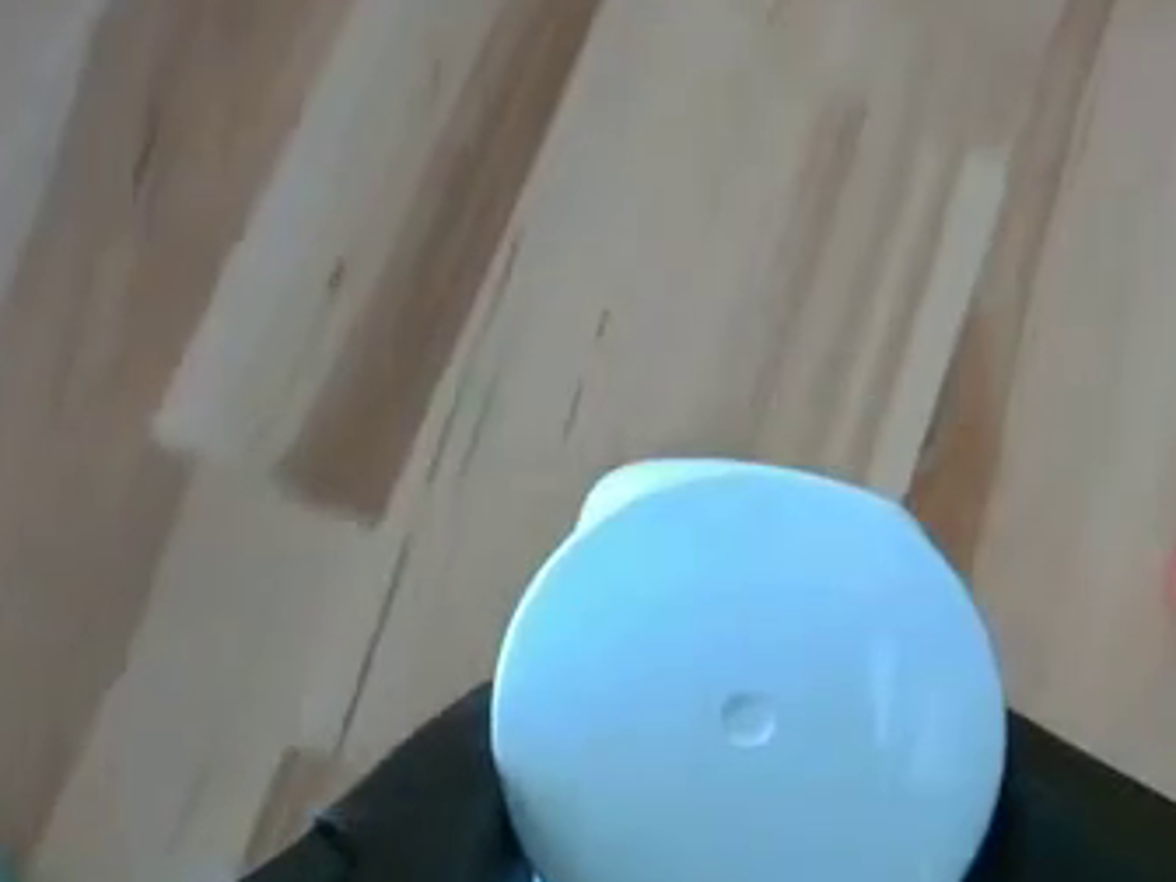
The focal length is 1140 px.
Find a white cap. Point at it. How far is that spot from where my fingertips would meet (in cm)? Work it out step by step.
Where the fingertips would meet: at (749, 744), depth: about 11.0 cm
White cap: at (750, 687), depth: about 8.3 cm
Forward = object depth - fingertip depth = 8.3 - 11.0 = -2.7 cm
Right of the fingertips: about -0.2 cm
Down from the fingertips: about -0.9 cm
Distance = sqrt(forward^2 + right^2 + down^2) = sqrt((-2.7)^2 + (-0.2)^2 + (-0.9)^2) = 2.9 cm
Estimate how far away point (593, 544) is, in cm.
8.6
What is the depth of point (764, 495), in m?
0.086
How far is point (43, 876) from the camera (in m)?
0.187
